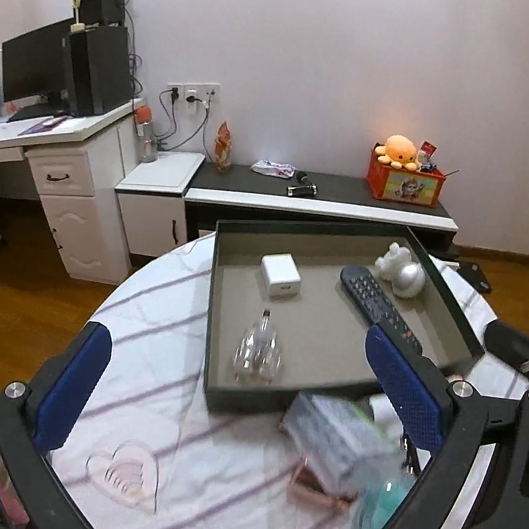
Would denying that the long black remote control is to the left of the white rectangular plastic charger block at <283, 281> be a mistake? No.
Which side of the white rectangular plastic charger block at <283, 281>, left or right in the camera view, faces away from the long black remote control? Left.
